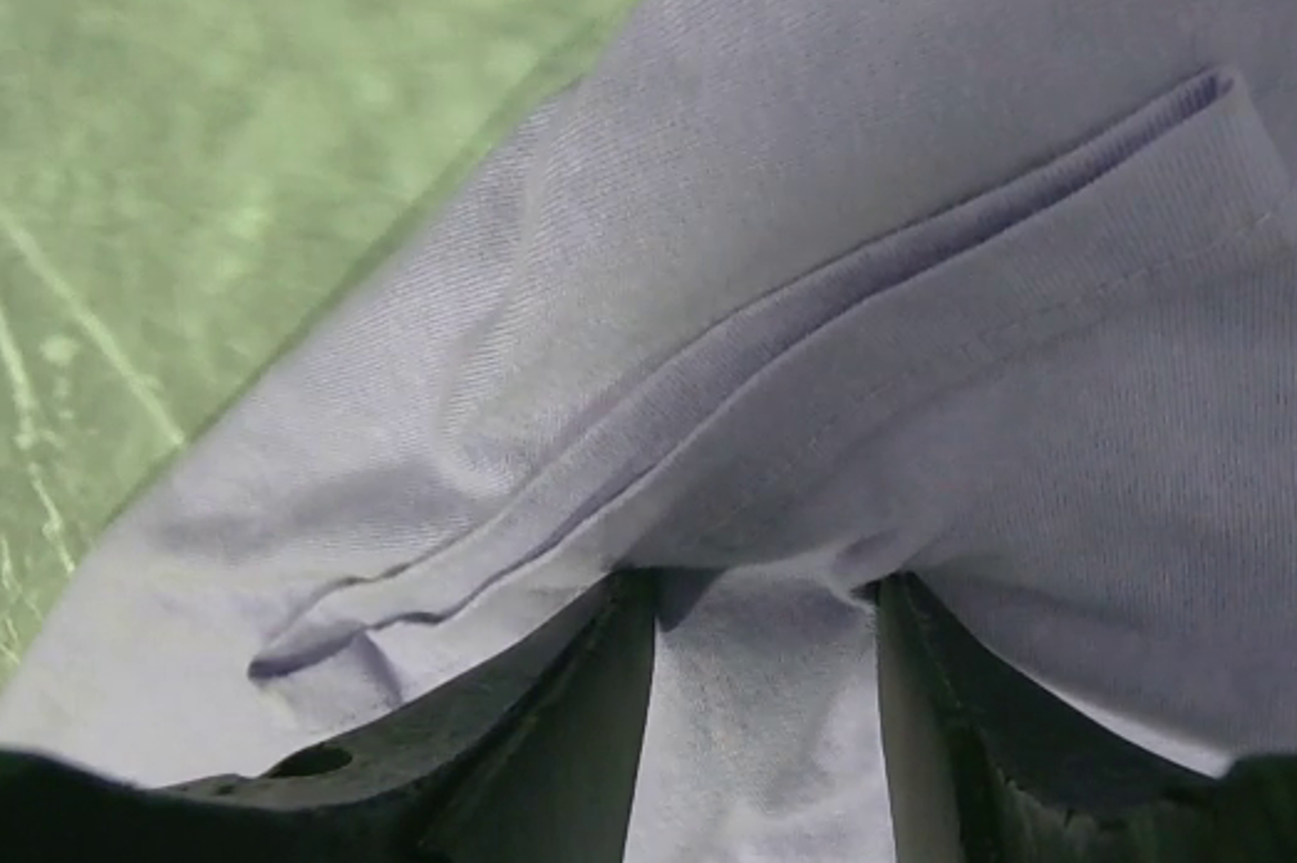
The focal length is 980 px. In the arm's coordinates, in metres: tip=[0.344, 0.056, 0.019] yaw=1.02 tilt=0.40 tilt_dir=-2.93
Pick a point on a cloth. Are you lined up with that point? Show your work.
Cloth: pixel (1065, 249)
Spot straight below the gripper: (772, 567)
Gap right in the image ≈ 0.037 m
Gap up in the image ≈ 0.056 m
Image right, in the arm's axes = (cos(yaw), sin(yaw)) = (cos(1.02), sin(1.02)) = (0.523, 0.852)
Image up, in the arm's axes = (-sin(yaw), cos(yaw)) = (-0.852, 0.523)
Move = gap right × image right + gap up × image up = 0.037 × (0.523, 0.852) + 0.056 × (-0.852, 0.523) = (-0.028, 0.061) m
Goal = tip + move = (0.344, 0.056) + (-0.028, 0.061) = (0.316, 0.117) m
Distance to move = √((-0.028)² + 0.061²) = 0.067 m
Lined up (within 0.02 m)? 0.067 ≥ 0.02, so no
